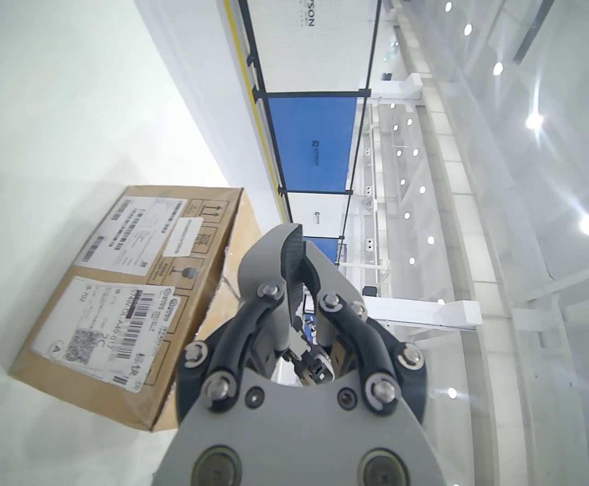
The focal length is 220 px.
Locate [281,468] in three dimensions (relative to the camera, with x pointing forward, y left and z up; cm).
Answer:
(4.5, 0.4, -4.9)

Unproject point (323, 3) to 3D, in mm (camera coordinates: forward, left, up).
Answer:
(1520, -158, 1784)

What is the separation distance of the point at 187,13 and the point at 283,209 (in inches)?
108.12

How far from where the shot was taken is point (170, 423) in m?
0.170

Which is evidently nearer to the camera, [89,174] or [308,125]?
[89,174]

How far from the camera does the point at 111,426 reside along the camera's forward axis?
27.0 cm

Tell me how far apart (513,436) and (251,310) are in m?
5.941

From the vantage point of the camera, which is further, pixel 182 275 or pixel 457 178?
pixel 457 178

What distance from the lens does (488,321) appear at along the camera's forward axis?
4.064 m

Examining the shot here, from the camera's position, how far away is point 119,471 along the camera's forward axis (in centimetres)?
27.5

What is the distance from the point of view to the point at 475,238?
14.980 feet

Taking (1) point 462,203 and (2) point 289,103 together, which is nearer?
(2) point 289,103

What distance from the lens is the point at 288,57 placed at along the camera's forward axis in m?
1.880

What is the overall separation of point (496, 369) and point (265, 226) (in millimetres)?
4859

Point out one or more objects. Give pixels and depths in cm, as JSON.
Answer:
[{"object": "box", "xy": [216, 257], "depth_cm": 22.0}]

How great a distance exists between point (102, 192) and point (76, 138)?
0.204ft

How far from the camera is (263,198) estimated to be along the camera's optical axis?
282.6 cm

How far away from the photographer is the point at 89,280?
213 millimetres
